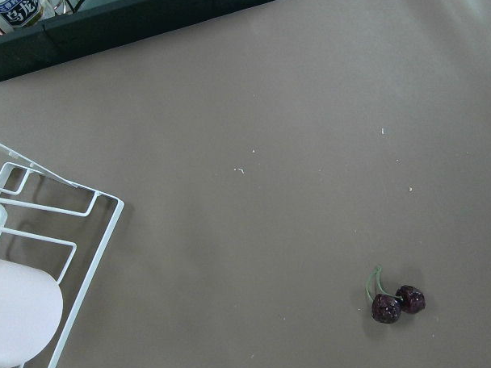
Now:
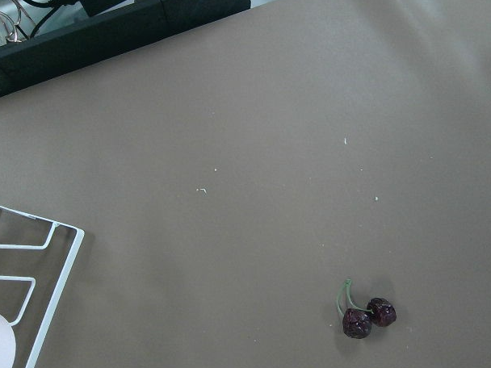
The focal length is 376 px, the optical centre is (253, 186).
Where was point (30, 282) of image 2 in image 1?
[71, 247]
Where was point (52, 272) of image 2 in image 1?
[92, 239]
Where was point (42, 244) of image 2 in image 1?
[84, 211]
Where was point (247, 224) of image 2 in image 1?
[282, 206]
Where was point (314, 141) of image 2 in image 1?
[352, 129]
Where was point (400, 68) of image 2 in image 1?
[441, 62]
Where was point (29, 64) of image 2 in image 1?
[78, 36]
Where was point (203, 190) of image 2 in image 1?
[241, 170]
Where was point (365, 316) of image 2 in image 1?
[395, 302]
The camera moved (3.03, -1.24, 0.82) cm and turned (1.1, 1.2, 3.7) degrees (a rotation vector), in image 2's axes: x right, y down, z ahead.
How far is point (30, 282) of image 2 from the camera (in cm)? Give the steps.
Same point in image 1: (71, 247)
Lens distortion: small
Without the rotation = (71, 247) rotated by (-1.1, -1.2, -3.7) degrees = (65, 267)
Parallax in x = 65 - 30 = 35 px
Pixels from centre = 65 - 253 = -188 px
Depth = (focal length * move right - pixels from centre * move ahead) / parallax = (376 * 3.03 - (-188) * 0.82) / 35 = (1139.28 - (-154.16)) / 35 = 1293.44 / 35 = 37.0 cm
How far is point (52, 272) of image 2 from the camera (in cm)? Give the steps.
Same point in image 1: (92, 239)
Lens distortion: small
Without the rotation = (92, 239) rotated by (-1.1, -1.2, -3.7) degrees = (86, 258)
Parallax in x = 86 - 52 = 34 px
Pixels from centre = 86 - 253 = -167 px
Depth = (focal length * move right - pixels from centre * move ahead) / parallax = (376 * 3.03 - (-167) * 0.82) / 34 = (1139.28 - (-136.94)) / 34 = 1276.22 / 34 = 37.5 cm
